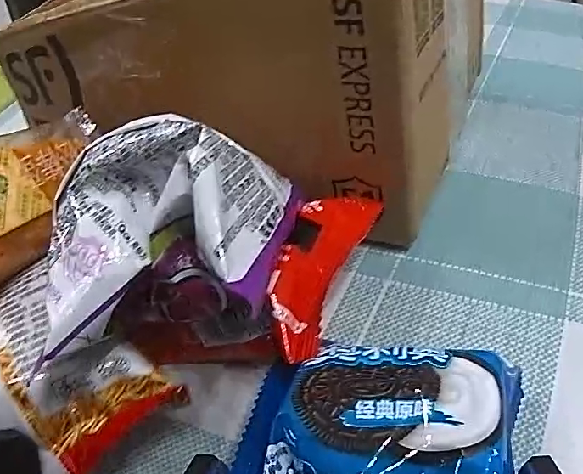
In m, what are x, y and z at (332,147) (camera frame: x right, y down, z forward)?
(0.014, -0.032, 0.184)

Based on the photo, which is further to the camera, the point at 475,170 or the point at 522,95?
the point at 522,95

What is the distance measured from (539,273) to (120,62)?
18.8cm

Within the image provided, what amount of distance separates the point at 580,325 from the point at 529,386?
0.03m

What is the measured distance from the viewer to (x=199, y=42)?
179 mm

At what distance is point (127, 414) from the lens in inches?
5.32

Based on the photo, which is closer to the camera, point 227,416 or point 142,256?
point 142,256

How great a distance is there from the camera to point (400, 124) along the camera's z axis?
16.6 cm

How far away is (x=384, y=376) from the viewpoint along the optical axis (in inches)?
4.75

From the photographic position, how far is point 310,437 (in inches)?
4.51

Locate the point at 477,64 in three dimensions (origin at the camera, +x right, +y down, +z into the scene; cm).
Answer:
(10.3, -10.4, 28.1)

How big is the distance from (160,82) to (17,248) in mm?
102

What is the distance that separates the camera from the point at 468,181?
0.766ft

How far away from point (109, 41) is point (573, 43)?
34.8 cm

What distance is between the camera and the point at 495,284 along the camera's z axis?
0.18 m

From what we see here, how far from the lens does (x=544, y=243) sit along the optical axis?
0.637 feet

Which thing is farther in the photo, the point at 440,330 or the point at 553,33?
the point at 553,33

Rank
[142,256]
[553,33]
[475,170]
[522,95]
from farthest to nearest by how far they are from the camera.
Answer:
[553,33] > [522,95] > [475,170] > [142,256]

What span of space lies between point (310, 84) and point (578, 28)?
0.36 m

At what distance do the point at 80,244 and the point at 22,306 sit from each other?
0.03 metres

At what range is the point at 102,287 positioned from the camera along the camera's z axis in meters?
0.12

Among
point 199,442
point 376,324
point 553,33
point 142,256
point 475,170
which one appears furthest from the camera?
point 553,33

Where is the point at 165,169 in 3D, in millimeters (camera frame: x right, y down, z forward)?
(-32, -18, 131)
